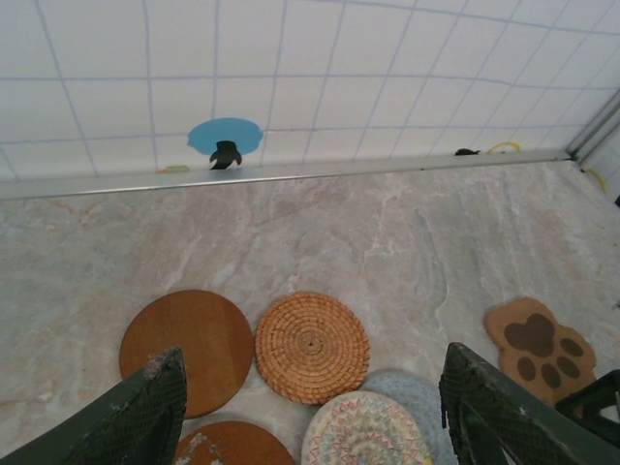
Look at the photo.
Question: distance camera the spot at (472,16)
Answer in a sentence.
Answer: The spot at (472,16) sits 42.8 cm from the camera.

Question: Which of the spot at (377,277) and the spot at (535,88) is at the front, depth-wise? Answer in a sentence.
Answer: Of the spot at (377,277) and the spot at (535,88), nearest the camera position is the spot at (377,277).

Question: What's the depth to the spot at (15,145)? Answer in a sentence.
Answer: Looking through the camera, the spot at (15,145) is about 39.5 cm away.

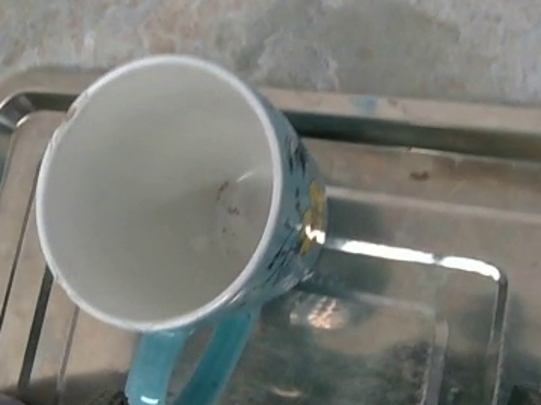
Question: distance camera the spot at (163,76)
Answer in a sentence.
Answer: The spot at (163,76) sits 18.4 cm from the camera.

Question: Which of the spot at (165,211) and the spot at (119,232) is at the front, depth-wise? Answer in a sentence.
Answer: Of the spot at (165,211) and the spot at (119,232), nearest the camera position is the spot at (119,232).

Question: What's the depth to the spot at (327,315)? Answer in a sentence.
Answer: Looking through the camera, the spot at (327,315) is about 25.6 cm away.

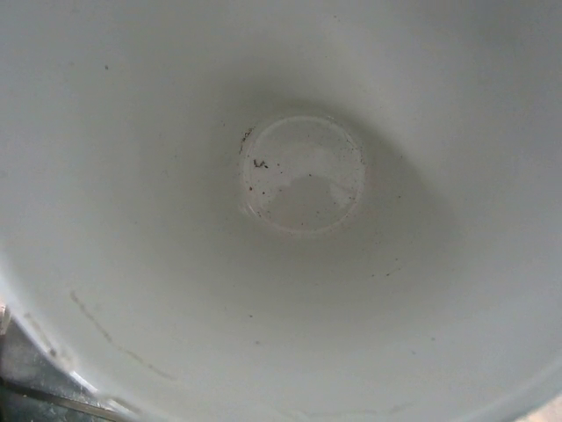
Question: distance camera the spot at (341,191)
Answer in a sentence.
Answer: The spot at (341,191) sits 9.9 cm from the camera.

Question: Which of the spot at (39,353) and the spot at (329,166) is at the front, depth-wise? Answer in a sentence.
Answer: Of the spot at (39,353) and the spot at (329,166), nearest the camera position is the spot at (329,166).

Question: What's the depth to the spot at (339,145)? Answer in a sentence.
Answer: Looking through the camera, the spot at (339,145) is about 9.8 cm away.

